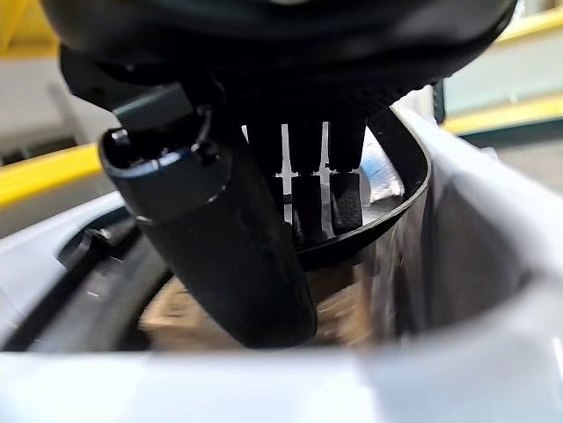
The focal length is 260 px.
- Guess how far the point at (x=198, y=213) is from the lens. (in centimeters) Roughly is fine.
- 6 cm
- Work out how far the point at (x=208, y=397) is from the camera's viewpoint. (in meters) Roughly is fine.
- 0.07 m
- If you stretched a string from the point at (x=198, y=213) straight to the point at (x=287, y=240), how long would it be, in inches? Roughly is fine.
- 1 in
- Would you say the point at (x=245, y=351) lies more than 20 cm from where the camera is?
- no
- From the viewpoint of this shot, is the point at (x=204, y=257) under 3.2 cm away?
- no
